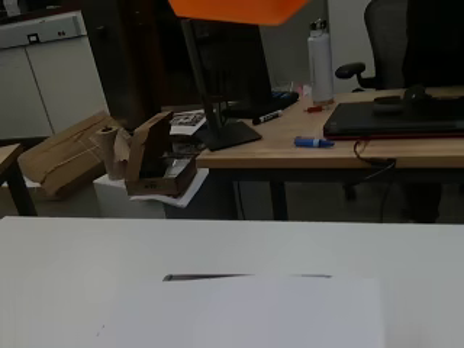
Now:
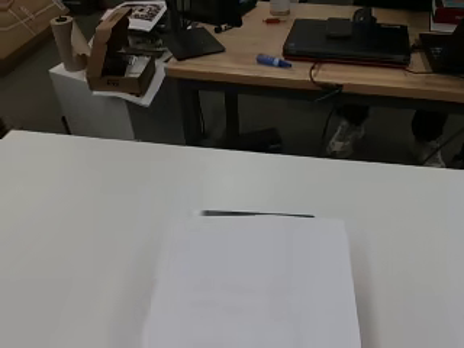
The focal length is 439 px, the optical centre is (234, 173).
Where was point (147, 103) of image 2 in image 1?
[184, 204]
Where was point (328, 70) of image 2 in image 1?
[377, 145]
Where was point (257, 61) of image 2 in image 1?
[295, 144]
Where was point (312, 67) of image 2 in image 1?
[357, 142]
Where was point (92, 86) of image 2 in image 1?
[129, 191]
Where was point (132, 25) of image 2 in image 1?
[175, 131]
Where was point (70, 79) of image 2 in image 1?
[111, 187]
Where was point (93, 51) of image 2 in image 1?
[131, 154]
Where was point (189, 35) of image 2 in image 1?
[225, 129]
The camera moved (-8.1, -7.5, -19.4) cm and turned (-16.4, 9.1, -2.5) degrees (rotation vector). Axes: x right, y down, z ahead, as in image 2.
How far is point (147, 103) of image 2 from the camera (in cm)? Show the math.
Same point in image 1: (184, 204)
Lens distortion: small
Without the rotation = (184, 204) rotated by (16.4, -9.1, 2.5) degrees = (110, 72)
Shift in x = 110 - 147 = -37 px
Pixels from centre = 110 - 234 = -124 px
Depth = (focal length * move right - pixels from centre * move ahead) / shift = (439 * (-8.1) - (-124) * (-19.4)) / (-37) = (-3555.9 - 2405.6) / (-37) = -5961.5 / (-37) = 161.1 cm
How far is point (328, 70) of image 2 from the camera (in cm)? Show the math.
Same point in image 1: (377, 145)
Lens distortion: small
Without the rotation = (377, 145) rotated by (16.4, -9.1, 2.5) degrees = (313, 21)
Shift in y = 21 - 70 = -49 px
Pixels from centre = 21 - 173 = -152 px
Depth = (focal length * move down - pixels from centre * move ahead) / shift = (439 * (-7.5) - (-152) * (-19.4)) / (-49) = (-3292.5 - 2948.8) / (-49) = -6241.3 / (-49) = 127.4 cm
